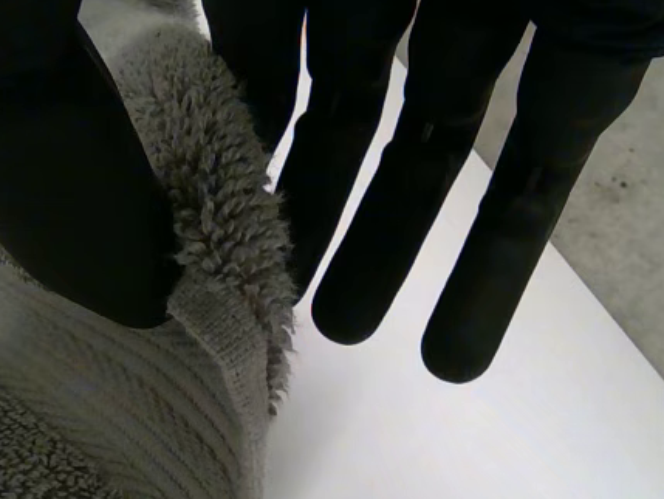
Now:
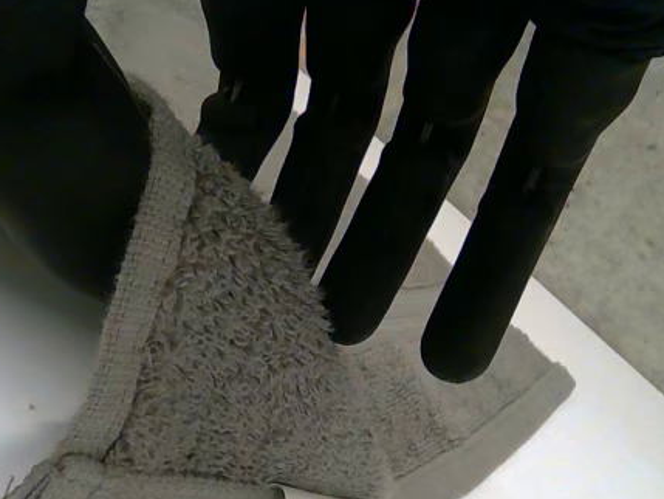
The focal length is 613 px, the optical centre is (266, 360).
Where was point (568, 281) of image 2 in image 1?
[605, 275]
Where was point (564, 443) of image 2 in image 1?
[578, 465]
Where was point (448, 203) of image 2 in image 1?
hidden
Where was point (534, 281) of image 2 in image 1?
[571, 271]
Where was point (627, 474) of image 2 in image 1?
[631, 492]
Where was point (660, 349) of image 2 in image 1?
out of view
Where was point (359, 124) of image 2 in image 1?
on the gripper
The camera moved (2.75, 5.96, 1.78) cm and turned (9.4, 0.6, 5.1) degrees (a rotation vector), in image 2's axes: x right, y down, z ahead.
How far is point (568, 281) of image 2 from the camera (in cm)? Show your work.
Match in image 1: (605, 275)
Lens distortion: small
Corrected for the turn = (605, 275) rotated by (-9.4, -0.6, -5.1) degrees = (588, 347)
Disparity in y = 347 − 281 = 66 px
Pixels from centre = 347 − 360 = -13 px
Depth = (focal length × move down − pixels from centre × move ahead) ÷ disparity = (613 × 5.96 − (-13) × 1.78) ÷ 66 = (3653.48 − (-23.14)) ÷ 66 = 3676.62 ÷ 66 = 55.7 cm
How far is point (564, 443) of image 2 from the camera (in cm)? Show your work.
Match in image 1: (578, 465)
Lens distortion: small
Corrected for the turn = (578, 465) rotated by (-9.4, -0.6, -5.1) degrees = (595, 542)
Disparity in y = 542 − 443 = 99 px
Pixels from centre = 542 − 360 = 182 px
Depth = (focal length × move down − pixels from centre × move ahead) ÷ disparity = (613 × 5.96 − 182 × 1.78) ÷ 99 = (3653.48 − 323.96) ÷ 99 = 3329.52 ÷ 99 = 33.6 cm
